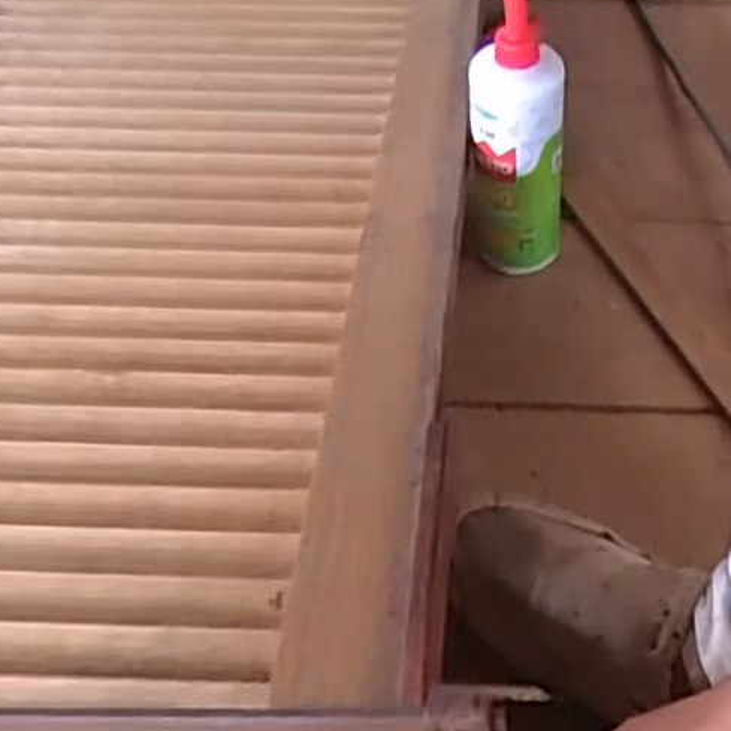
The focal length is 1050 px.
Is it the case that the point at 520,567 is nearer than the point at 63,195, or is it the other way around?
the point at 520,567

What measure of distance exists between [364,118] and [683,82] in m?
0.37

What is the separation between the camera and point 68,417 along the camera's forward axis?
62.3 centimetres

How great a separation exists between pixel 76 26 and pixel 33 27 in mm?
35

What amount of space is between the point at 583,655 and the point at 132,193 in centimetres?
43.1

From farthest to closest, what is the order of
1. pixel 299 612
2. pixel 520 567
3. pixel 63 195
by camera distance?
pixel 63 195 → pixel 520 567 → pixel 299 612

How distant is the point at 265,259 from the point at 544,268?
0.24 meters

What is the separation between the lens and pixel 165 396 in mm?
628

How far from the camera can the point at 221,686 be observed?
509mm

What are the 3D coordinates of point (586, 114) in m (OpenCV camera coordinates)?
(0.206, -0.235, 0.946)

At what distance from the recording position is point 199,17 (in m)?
0.90

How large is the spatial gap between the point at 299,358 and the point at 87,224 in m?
0.20

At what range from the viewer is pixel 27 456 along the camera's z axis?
60.8 centimetres

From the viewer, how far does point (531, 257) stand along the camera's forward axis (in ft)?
2.70

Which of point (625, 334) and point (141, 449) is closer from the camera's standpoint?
point (141, 449)

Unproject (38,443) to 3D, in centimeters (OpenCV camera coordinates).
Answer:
(-17.4, 3.9, 61.3)

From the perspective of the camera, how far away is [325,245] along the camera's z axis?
0.70 metres

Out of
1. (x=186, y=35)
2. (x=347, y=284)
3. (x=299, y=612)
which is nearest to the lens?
(x=299, y=612)

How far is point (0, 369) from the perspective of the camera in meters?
0.65

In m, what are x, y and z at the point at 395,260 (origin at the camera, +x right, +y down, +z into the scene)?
(0.020, -0.068, 0.675)

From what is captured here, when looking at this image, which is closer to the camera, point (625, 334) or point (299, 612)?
point (299, 612)

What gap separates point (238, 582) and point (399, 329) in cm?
17.8

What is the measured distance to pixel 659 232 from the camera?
84.0 centimetres
